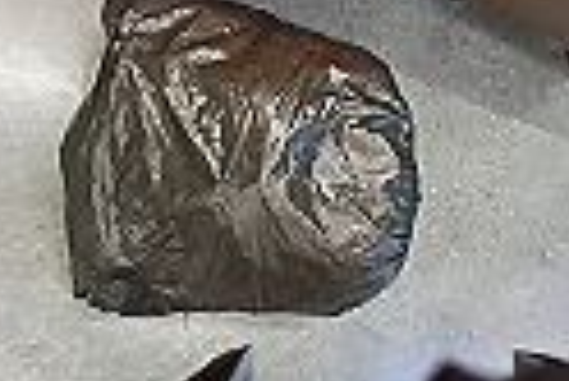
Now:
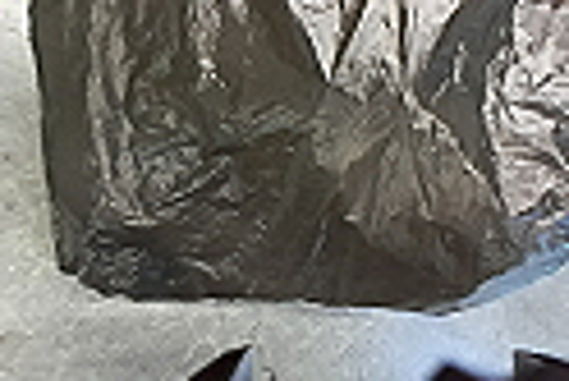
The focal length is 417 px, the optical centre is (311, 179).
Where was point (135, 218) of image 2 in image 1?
[121, 261]
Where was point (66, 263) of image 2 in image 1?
[80, 291]
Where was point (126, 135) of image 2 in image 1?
[113, 214]
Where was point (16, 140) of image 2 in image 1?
[45, 215]
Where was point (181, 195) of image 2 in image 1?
[147, 246]
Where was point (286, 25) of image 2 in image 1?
[194, 155]
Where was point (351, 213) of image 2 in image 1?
[246, 251]
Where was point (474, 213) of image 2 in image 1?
[315, 249]
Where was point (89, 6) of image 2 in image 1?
[93, 150]
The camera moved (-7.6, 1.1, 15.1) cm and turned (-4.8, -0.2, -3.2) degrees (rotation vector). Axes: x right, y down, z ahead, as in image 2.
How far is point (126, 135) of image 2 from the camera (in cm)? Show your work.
In image 1: (113, 214)
Lens distortion: small
With the camera's turn undone = (113, 214) rotated by (4.8, 0.2, 3.2) degrees = (115, 168)
Parallax in y = 168 - 135 = 33 px
Pixels from centre = 168 - 179 = -11 px
Depth = (focal length * move down - pixels from centre * move ahead) / parallax = (417 * 1.1 - (-11) * 15.1) / 33 = (458.7 - (-166.1)) / 33 = 624.8 / 33 = 18.9 cm
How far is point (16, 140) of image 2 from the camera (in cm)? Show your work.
In image 1: (45, 215)
Lens distortion: small
With the camera's turn undone = (45, 215) rotated by (4.8, 0.2, 3.2) degrees = (47, 165)
Parallax in x = 47 - 16 = 31 px
Pixels from centre = 47 - 311 = -264 px
Depth = (focal length * move right - pixels from centre * move ahead) / parallax = (417 * (-7.6) - (-264) * 15.1) / 31 = (-3169.2 - (-3986.4)) / 31 = 817.2 / 31 = 26.4 cm
